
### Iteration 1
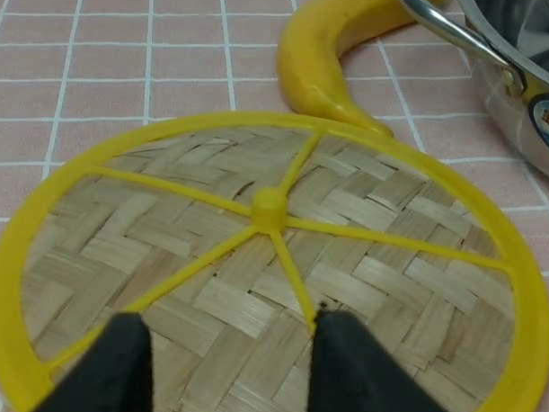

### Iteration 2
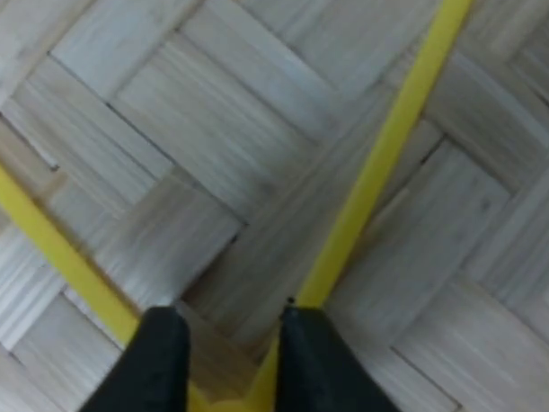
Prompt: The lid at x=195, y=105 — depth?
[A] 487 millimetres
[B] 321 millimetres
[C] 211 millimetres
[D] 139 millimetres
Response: [D] 139 millimetres

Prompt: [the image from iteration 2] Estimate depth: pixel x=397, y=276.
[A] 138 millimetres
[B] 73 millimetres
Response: [A] 138 millimetres

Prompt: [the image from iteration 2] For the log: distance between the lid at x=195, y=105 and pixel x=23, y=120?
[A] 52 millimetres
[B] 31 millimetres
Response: [B] 31 millimetres

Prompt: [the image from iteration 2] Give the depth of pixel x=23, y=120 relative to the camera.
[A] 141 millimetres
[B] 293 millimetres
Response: [A] 141 millimetres

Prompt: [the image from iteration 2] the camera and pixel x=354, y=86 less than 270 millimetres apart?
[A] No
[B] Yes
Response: [B] Yes

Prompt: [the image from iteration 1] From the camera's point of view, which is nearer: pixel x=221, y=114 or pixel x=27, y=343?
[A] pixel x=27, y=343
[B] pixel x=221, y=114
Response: [A] pixel x=27, y=343

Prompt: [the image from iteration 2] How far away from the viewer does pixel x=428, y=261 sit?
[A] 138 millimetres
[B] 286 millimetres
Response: [A] 138 millimetres

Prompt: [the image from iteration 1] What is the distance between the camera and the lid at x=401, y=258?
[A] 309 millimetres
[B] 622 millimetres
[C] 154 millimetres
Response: [A] 309 millimetres

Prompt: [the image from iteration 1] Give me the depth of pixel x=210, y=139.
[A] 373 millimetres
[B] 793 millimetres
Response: [A] 373 millimetres

